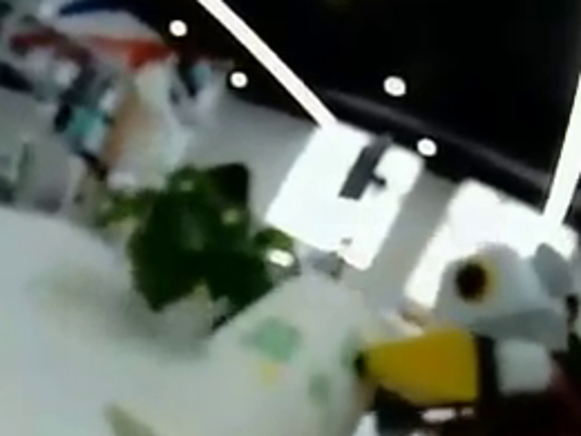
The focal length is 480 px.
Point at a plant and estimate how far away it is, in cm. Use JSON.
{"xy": [197, 238], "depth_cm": 76.1}
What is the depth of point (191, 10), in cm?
485.7
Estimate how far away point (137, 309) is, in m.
0.93
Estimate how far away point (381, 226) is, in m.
5.54
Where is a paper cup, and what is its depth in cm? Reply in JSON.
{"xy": [253, 416], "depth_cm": 13.4}
